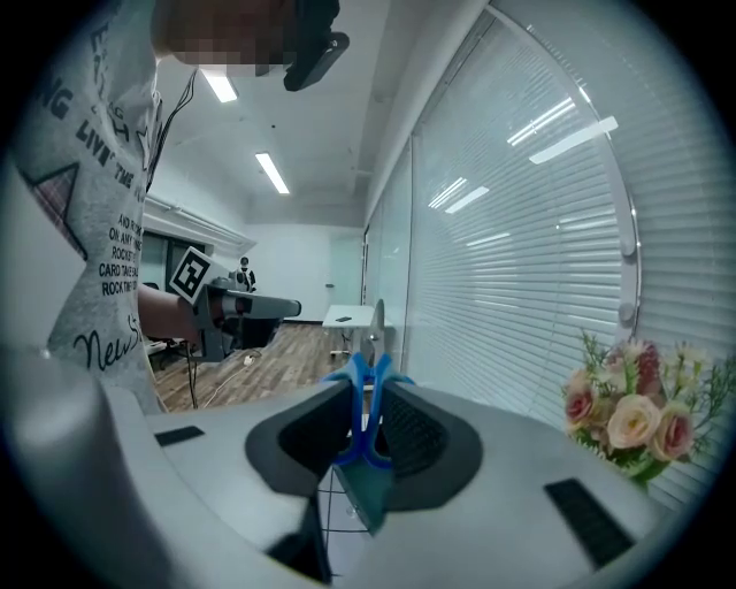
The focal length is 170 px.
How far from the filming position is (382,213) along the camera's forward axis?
2.282 metres

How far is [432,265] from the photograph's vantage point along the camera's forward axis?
0.905 m

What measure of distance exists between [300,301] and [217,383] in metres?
2.993

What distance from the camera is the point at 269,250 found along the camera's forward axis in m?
4.078

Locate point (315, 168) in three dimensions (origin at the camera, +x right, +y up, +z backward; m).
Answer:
(-1.118, 2.660, -3.076)

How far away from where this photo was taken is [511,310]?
41.8cm

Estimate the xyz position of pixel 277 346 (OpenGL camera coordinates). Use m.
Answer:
(-1.598, -0.908, -2.761)

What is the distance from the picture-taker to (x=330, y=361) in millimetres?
2430

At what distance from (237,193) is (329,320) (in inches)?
167.39

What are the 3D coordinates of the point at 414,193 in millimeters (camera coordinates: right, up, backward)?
(339, 754, -1158)

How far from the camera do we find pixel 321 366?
88.68 inches

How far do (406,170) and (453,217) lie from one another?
94.0cm

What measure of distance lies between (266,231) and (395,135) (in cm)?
388.9

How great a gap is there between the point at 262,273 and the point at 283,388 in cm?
344.8

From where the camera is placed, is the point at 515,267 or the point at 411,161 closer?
the point at 515,267

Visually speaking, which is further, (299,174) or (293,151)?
(299,174)

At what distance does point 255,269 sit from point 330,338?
8.977ft

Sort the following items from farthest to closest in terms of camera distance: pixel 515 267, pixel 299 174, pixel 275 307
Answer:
pixel 299 174
pixel 515 267
pixel 275 307

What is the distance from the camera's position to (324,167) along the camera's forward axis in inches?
120.79

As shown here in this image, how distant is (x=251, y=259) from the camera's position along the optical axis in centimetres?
400.4

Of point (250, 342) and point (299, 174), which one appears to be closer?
point (250, 342)

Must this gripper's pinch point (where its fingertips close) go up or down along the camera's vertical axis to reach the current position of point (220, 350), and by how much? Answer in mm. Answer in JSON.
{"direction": "down", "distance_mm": 26}

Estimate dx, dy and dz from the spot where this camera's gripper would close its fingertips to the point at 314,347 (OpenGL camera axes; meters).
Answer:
(-0.957, -0.886, -2.812)

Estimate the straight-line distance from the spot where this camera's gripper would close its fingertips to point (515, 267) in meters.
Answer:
0.538

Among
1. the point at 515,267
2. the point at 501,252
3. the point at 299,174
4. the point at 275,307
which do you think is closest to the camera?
the point at 275,307

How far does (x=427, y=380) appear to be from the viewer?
0.880 meters

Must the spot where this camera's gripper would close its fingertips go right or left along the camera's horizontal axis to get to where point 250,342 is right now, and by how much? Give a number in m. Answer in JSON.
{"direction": "left", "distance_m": 0.186}
